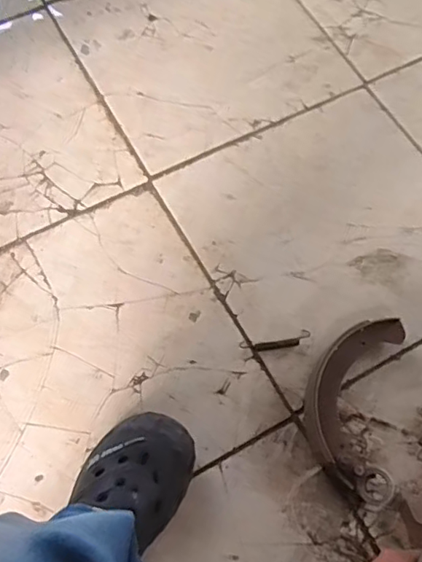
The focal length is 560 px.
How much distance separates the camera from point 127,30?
0.956 m

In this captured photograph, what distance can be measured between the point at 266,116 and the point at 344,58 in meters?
0.184

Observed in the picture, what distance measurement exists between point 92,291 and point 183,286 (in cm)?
12.5

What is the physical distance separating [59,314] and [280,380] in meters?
0.310

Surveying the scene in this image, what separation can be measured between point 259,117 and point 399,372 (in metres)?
0.445

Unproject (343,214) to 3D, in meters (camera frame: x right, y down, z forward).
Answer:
(0.196, -0.098, 0.842)

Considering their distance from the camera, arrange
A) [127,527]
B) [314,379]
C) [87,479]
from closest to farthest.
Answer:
[127,527] → [87,479] → [314,379]

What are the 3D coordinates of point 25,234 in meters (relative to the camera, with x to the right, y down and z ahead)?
(-0.268, -0.067, 0.807)

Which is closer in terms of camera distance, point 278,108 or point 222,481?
point 222,481

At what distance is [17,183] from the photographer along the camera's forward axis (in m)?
0.844

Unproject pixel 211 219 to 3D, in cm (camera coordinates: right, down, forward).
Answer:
(0.1, -9.0, 82.9)

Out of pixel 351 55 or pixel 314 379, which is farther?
pixel 351 55

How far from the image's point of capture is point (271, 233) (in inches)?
32.52

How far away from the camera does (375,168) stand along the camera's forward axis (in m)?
0.878

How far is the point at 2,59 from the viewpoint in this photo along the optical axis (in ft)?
3.049

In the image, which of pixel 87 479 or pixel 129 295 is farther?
pixel 129 295

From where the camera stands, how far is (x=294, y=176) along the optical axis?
2.838ft

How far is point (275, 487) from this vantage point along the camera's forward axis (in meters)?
0.681

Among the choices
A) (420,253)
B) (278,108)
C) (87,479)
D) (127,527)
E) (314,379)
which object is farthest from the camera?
(278,108)

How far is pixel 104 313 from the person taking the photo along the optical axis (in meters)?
0.760

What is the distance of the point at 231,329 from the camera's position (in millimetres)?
760

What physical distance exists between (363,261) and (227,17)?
497mm

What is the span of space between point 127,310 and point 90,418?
152mm
